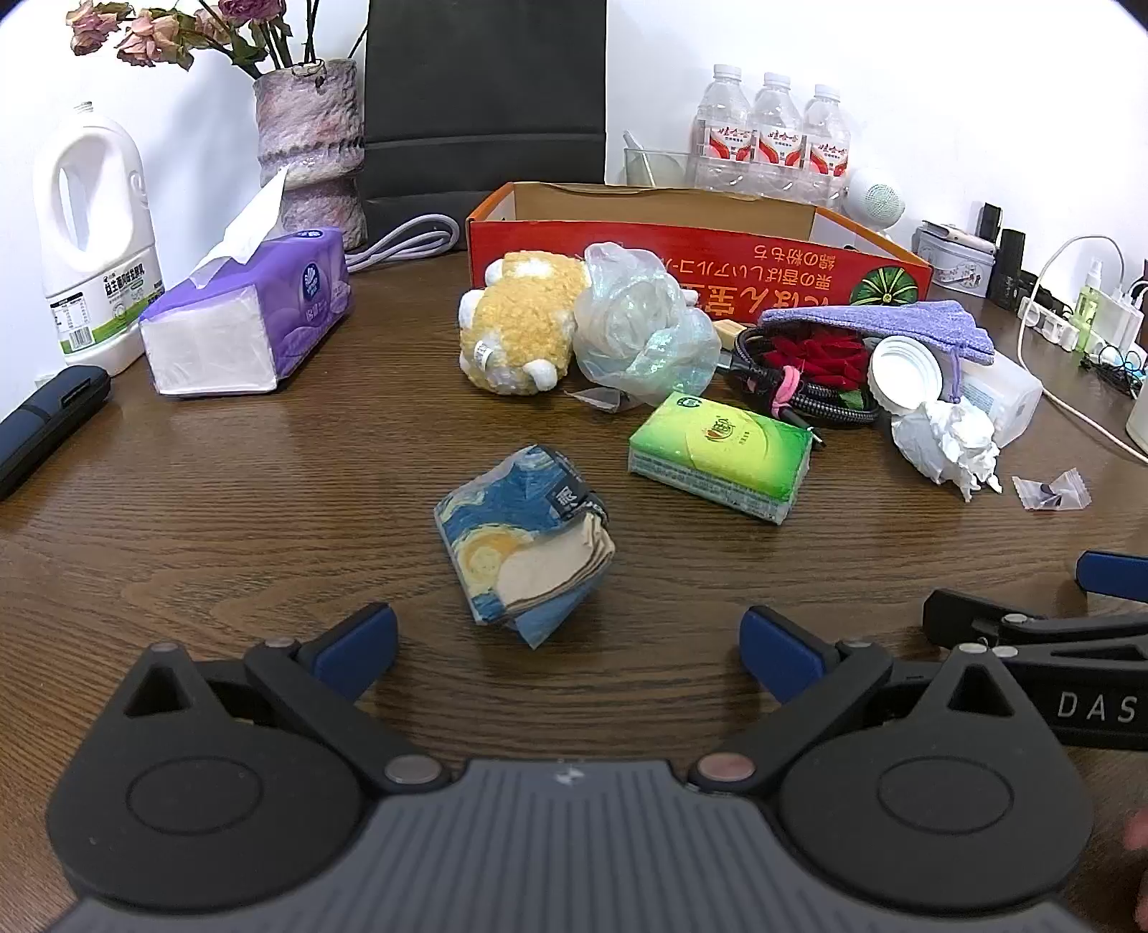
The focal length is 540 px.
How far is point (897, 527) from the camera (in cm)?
19.4
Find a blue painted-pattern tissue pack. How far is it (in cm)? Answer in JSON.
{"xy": [526, 542], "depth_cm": 15.8}
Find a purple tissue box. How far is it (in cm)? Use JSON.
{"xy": [252, 324], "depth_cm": 24.6}
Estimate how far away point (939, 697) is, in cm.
6.7
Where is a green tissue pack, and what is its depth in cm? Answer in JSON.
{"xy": [722, 456], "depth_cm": 19.4}
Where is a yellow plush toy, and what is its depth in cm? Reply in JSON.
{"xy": [517, 327], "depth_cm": 23.5}
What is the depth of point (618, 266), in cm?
22.0
